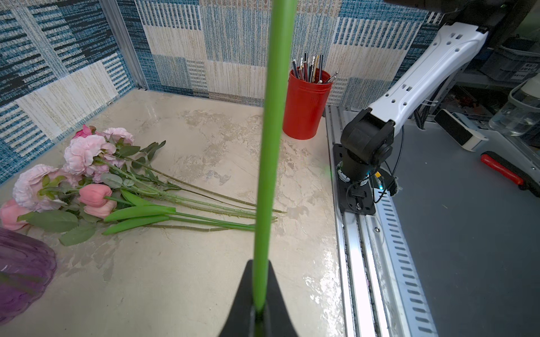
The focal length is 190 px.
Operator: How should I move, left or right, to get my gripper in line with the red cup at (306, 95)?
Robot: right
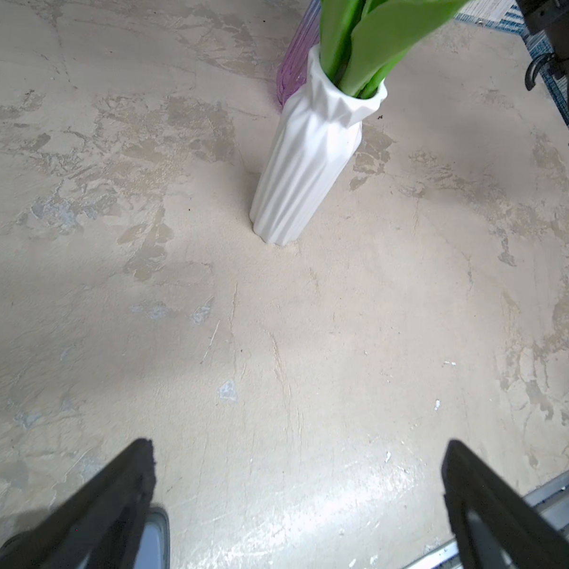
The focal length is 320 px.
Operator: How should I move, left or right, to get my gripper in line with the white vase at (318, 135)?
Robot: right
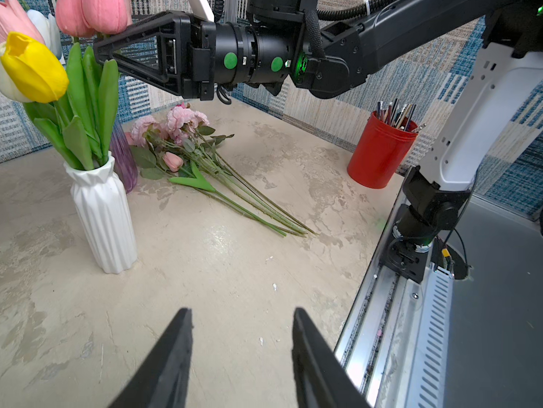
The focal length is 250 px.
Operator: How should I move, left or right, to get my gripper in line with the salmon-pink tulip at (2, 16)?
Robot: left
